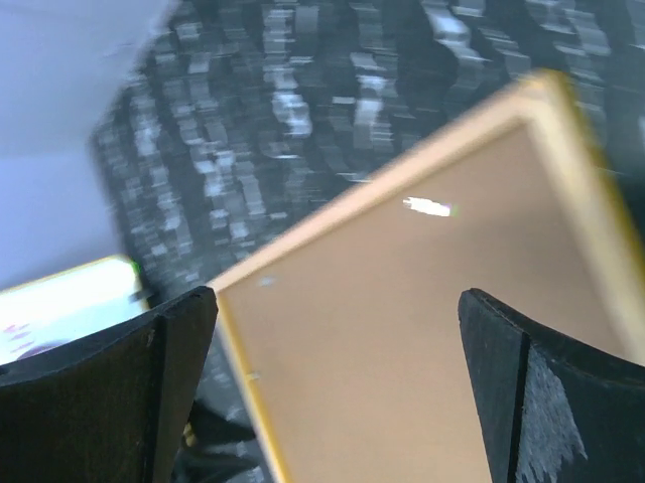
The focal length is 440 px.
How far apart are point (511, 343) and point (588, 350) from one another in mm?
16

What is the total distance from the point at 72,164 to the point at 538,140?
842 mm

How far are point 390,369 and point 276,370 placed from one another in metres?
0.173

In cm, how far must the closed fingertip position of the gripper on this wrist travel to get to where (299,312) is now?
27.4

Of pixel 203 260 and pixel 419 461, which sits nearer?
pixel 419 461

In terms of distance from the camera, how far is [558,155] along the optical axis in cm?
20.8

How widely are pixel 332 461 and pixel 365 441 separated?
7.0cm

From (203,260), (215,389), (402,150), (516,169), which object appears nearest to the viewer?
(516,169)

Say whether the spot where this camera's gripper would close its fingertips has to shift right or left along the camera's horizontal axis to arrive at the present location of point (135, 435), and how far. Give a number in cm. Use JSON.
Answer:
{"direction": "left", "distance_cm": 4.5}

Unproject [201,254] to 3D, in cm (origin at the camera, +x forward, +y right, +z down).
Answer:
(56.6, -15.2, 1.6)

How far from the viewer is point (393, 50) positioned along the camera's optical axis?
281 mm

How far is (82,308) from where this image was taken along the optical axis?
70.1 centimetres

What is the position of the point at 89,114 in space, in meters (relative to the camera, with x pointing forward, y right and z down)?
(0.708, -0.361, -0.198)

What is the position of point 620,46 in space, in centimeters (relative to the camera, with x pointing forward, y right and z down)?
(18.7, 13.5, -8.8)

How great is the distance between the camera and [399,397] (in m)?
0.340

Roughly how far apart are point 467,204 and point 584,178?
0.067 m

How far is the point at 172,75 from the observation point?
51.8cm

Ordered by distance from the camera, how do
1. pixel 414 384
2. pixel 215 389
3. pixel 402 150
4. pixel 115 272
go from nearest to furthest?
pixel 402 150 → pixel 414 384 → pixel 215 389 → pixel 115 272

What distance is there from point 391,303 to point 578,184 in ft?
0.516

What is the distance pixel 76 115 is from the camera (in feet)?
2.303

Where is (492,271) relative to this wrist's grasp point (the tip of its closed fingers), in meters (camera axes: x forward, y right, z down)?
(0.103, 0.097, -0.001)

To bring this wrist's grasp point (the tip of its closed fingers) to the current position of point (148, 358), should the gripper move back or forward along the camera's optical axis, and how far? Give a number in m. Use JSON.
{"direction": "back", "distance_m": 0.045}

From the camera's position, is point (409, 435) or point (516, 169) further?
point (409, 435)

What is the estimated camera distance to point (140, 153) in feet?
2.111

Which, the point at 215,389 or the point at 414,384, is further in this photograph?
the point at 215,389

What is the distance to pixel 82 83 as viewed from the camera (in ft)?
2.016

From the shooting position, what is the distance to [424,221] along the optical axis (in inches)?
11.13
